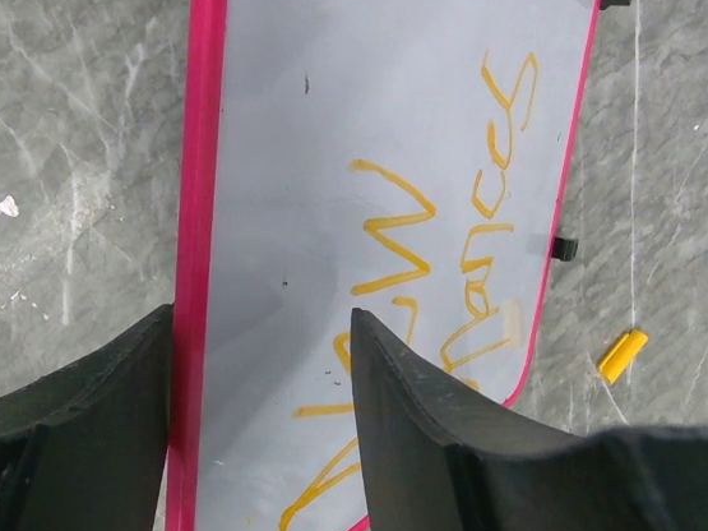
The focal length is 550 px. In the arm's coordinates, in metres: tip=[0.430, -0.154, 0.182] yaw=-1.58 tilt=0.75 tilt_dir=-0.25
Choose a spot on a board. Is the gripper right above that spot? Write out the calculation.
Board: at (387, 73)
Spot straight below the gripper: (266, 319)
Gap right in the picture ≈ 0.040 m
Gap up in the picture ≈ 0.069 m
Picture right, in the arm's axes = (cos(yaw), sin(yaw)) = (cos(-1.58), sin(-1.58)) = (-0.009, -1.000)
Picture up, in the arm's axes = (-sin(yaw), cos(yaw)) = (1.000, -0.009)
Move = gap right * picture right + gap up * picture up = 0.040 * (-0.009, -1.000) + 0.069 * (1.000, -0.009) = (0.069, -0.041) m
New position = tip + move = (0.430, -0.154) + (0.069, -0.041) = (0.499, -0.195) m
Distance to move = sqrt(0.069^2 + (-0.041)^2) = 0.080 m
Lined up (within 0.02 m)? 0.080 >= 0.02, so no
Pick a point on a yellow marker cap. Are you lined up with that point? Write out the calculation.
Yellow marker cap: at (630, 344)
Spot straight below the gripper: (266, 319)
Gap right in the picture ≈ 0.292 m
Gap up in the picture ≈ -0.080 m
Picture right, in the arm's axes = (cos(yaw), sin(yaw)) = (cos(-1.58), sin(-1.58)) = (-0.009, -1.000)
Picture up, in the arm's axes = (-sin(yaw), cos(yaw)) = (1.000, -0.009)
Move = gap right * picture right + gap up * picture up = 0.292 * (-0.009, -1.000) + (-0.080) * (1.000, -0.009) = (-0.083, -0.291) m
New position = tip + move = (0.430, -0.154) + (-0.083, -0.291) = (0.347, -0.445) m
Distance to move = sqrt((-0.083)^2 + (-0.291)^2) = 0.303 m
Lined up (within 0.02 m)? 0.303 >= 0.02, so no
